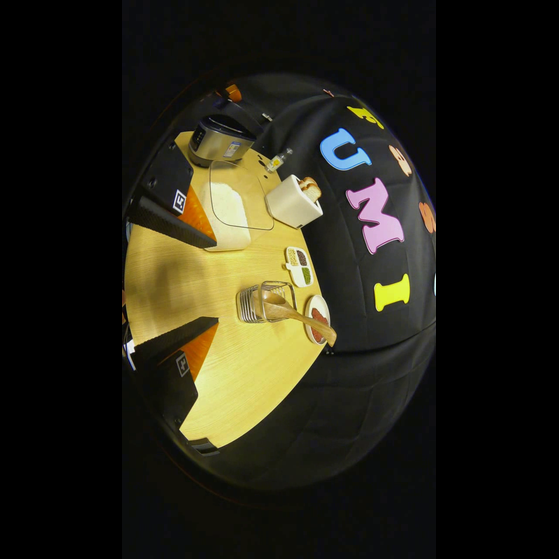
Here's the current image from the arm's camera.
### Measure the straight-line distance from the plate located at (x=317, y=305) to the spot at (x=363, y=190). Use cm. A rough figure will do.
65

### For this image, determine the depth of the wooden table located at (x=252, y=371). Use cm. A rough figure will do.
26

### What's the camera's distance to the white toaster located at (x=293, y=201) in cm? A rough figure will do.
43

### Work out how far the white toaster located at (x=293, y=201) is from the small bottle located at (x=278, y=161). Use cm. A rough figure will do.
37

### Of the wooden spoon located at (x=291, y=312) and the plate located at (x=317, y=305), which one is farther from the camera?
plate

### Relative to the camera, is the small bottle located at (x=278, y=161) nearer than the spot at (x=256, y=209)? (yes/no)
No.

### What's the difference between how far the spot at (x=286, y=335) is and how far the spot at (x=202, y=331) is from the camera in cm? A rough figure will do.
28

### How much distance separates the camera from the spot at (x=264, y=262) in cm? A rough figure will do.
40

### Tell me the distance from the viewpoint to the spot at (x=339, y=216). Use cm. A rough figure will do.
59

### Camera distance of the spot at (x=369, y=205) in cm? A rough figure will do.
47

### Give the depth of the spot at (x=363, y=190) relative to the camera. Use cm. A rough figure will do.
46

